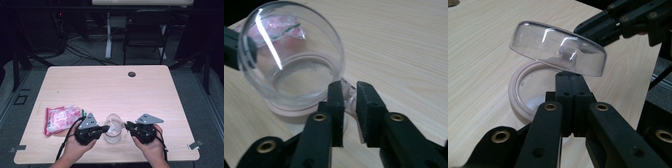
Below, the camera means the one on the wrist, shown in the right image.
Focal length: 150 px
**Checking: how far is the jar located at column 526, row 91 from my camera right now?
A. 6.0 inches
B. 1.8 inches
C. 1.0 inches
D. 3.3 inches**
A

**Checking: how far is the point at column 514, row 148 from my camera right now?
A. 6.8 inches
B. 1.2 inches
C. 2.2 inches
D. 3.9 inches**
C

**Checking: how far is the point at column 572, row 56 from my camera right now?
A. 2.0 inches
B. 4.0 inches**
B

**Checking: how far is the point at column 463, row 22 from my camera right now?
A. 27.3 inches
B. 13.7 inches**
B

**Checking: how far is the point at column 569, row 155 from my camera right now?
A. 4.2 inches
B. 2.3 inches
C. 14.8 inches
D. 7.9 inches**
D

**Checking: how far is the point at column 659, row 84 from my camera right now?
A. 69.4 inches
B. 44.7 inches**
B

